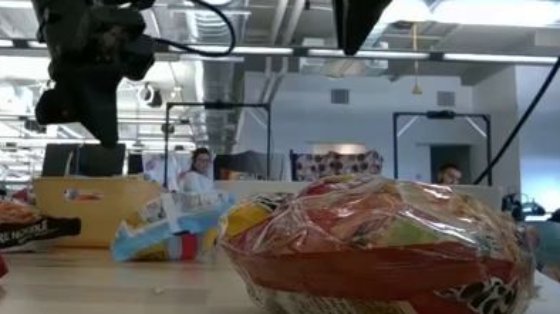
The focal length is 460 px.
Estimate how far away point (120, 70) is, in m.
0.462
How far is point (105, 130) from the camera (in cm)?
45.4
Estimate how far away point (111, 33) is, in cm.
42.3
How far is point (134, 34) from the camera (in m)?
0.444
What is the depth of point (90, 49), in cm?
44.4
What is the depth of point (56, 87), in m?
0.484
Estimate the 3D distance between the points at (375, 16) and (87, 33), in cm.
25.2
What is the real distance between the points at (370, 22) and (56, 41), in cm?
30.0
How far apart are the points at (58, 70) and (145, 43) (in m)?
0.096
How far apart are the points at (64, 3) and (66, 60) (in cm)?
5.6
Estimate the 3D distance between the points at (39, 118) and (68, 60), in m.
0.084
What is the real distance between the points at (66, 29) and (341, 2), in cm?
26.9
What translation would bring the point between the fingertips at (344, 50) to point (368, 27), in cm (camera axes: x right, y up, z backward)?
1.3, 1.1, 3.4
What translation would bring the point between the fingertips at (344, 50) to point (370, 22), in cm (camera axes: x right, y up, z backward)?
1.3, 1.5, 3.9
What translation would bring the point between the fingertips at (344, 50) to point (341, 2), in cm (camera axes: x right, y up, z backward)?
-0.5, 4.3, 1.0
